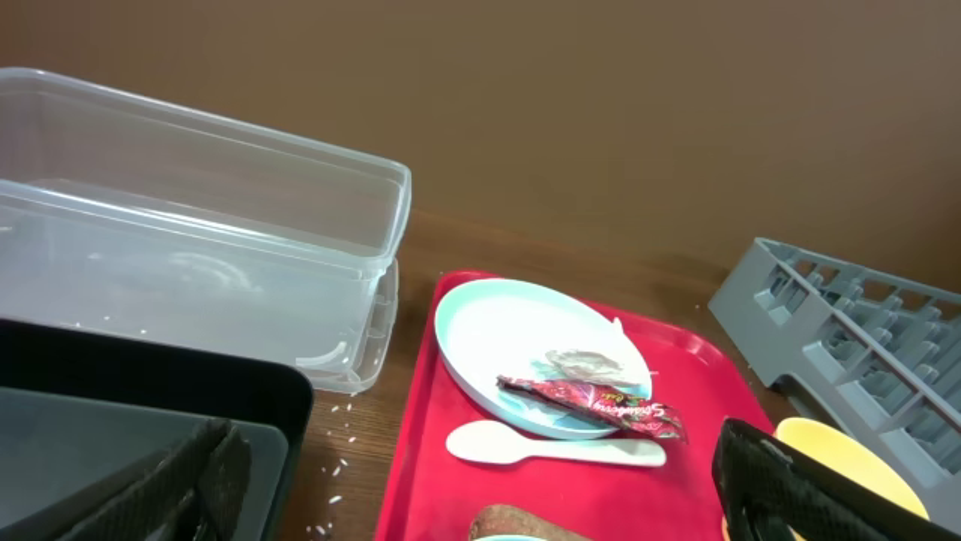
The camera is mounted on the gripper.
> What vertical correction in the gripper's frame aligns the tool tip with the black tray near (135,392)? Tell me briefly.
It's 10.5 centimeters down in the gripper's frame.
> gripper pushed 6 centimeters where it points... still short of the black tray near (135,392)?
yes
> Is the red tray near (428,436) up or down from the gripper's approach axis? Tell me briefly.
It's down.
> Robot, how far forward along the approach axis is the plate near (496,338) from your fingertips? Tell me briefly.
Roughly 27.6 centimeters ahead of the tips.
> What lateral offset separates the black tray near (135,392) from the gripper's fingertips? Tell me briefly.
19.1 centimeters left, roughly.
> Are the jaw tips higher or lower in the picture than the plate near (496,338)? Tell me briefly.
In the picture, the jaw tips appear lower than the plate near (496,338).
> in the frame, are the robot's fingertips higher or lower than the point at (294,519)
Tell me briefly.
In the frame, the robot's fingertips appear higher than the point at (294,519).
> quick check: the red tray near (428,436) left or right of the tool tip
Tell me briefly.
Looks like left.
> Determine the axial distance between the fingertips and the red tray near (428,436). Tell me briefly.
16.3 centimeters.
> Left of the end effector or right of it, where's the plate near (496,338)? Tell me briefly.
Hmm, right.
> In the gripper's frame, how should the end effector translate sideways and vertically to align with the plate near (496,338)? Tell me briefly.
Go 1.3 centimeters right and 16.1 centimeters down.
